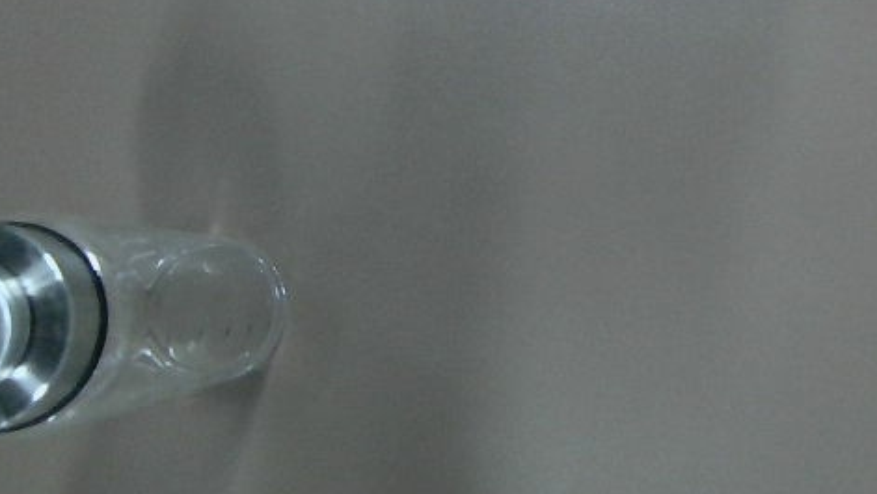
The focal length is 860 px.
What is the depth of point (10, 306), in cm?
20.2
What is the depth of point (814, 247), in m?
0.384
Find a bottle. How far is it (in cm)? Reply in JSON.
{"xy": [95, 321], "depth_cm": 21.8}
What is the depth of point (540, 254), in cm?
37.8
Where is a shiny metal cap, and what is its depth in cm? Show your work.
Pixel: (38, 306)
Edge pixels: (38, 228), (38, 422)
Size in the image = 422 - 228 = 194 px
Real size: about 4.8 cm
Depth = focal length * real size / size in the image = 860 * 4.8 / 194 = 21.3 cm
